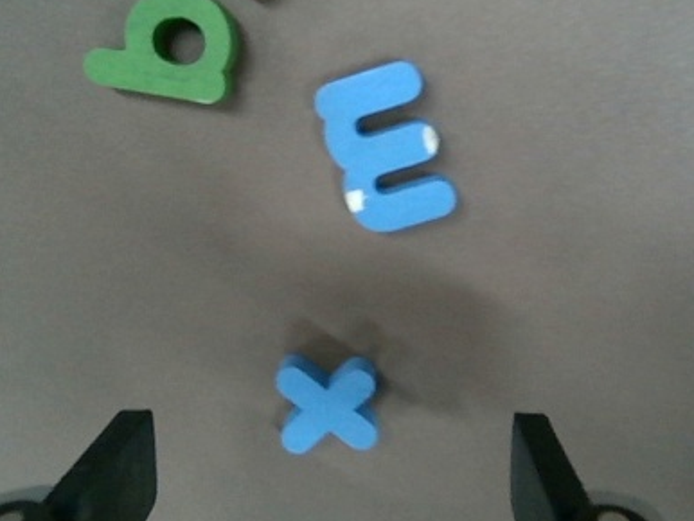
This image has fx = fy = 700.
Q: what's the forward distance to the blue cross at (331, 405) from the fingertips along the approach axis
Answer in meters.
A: 0.007 meters
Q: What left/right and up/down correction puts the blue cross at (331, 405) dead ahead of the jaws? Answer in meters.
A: 0.001 meters left, then 0.011 meters up
